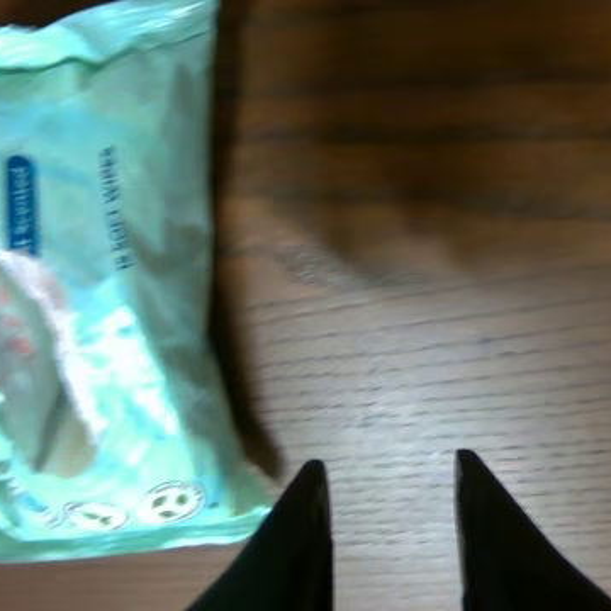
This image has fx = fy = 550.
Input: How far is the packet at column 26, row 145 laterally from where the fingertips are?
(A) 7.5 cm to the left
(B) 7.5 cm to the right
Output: A
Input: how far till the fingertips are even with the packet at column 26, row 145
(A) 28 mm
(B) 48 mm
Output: B
